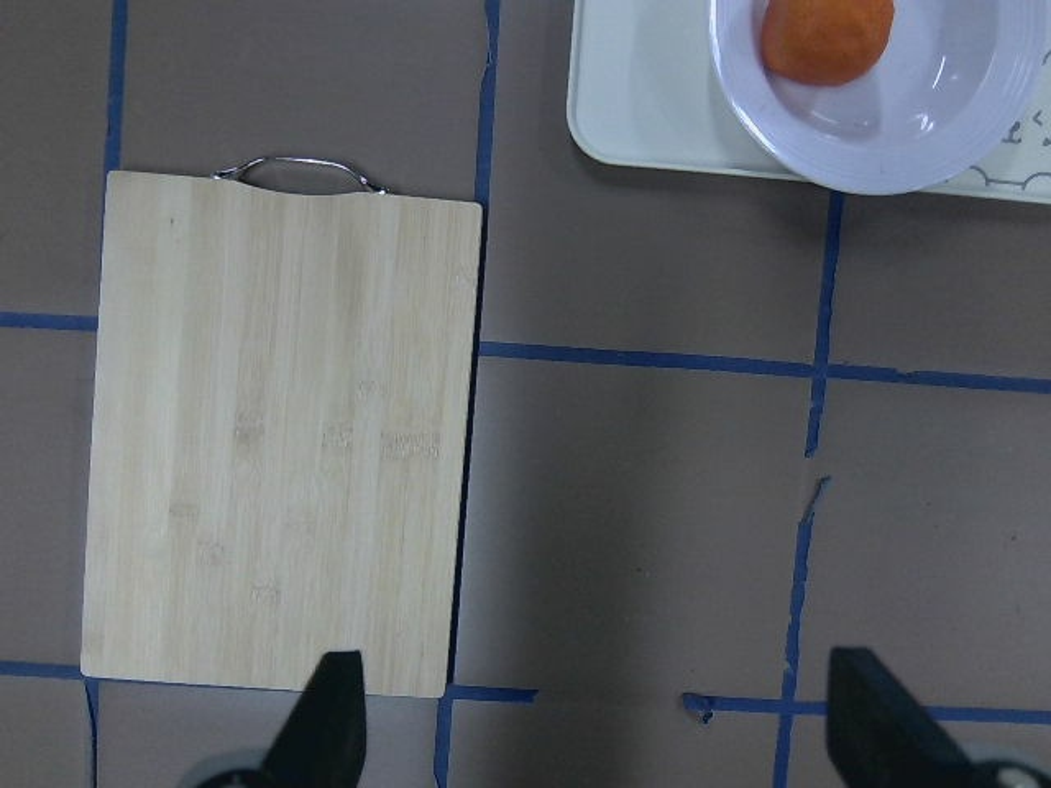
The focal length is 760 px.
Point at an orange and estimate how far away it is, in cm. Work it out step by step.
Location: (815, 41)
Opposite edges: (761, 42), (885, 42)
Span in the image = 885 − 761 = 124 px
Physical span ≈ 7.2 cm
Depth = focal length × physical span / span in the image = 760 × 7.2 / 124 = 44.1 cm
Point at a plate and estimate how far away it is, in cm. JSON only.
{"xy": [899, 130], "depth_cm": 51.5}
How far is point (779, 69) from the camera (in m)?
0.478
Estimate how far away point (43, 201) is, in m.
0.490
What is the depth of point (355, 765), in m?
0.139
